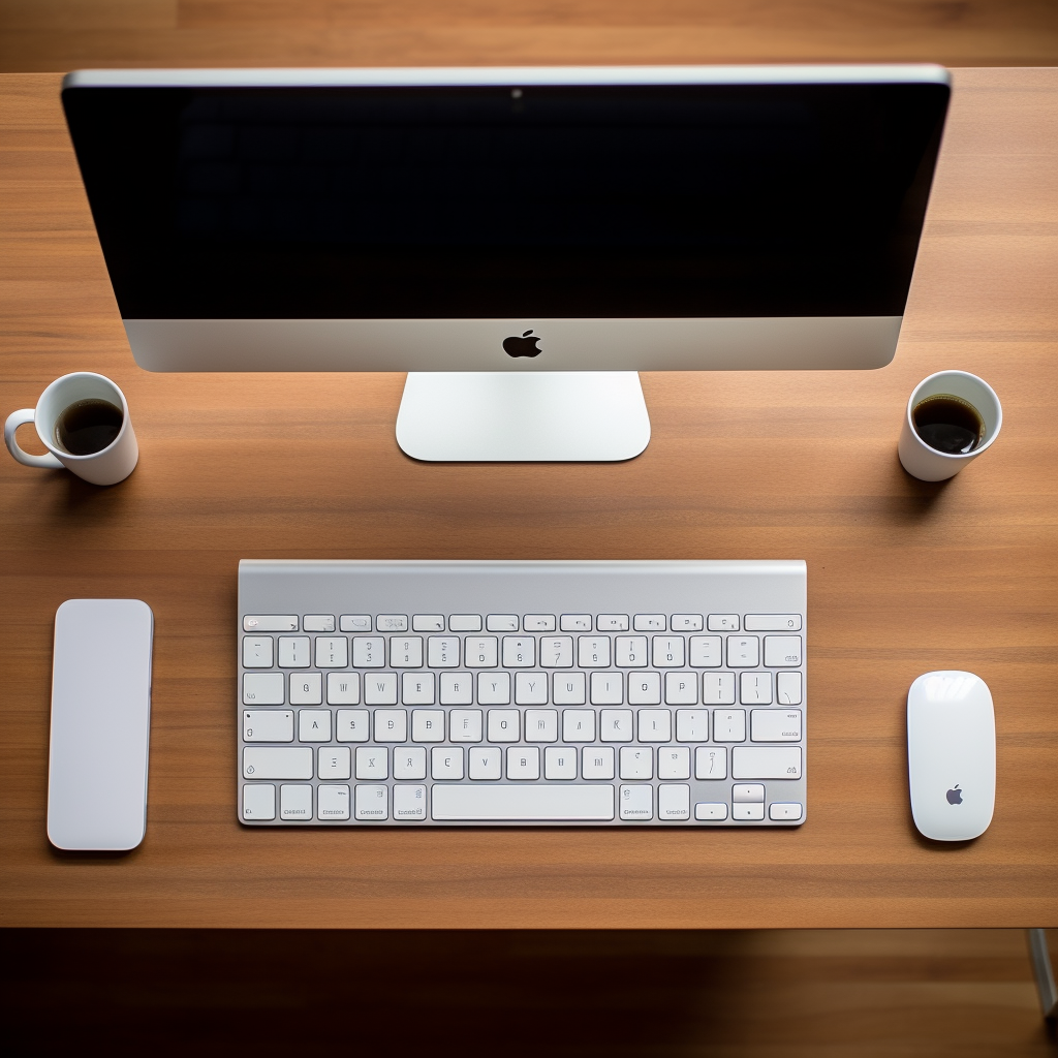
1. Looking at this photo, what's the depth of the monitor stand at (522, 415)? I need it in cm. Number only.
86.1
2. Range to the spot at pixel (218, 870)? I need it in cm. Number only.
81.1
3. depth of the white mouse at (953, 754)
I need it in cm. Number only.
81.2
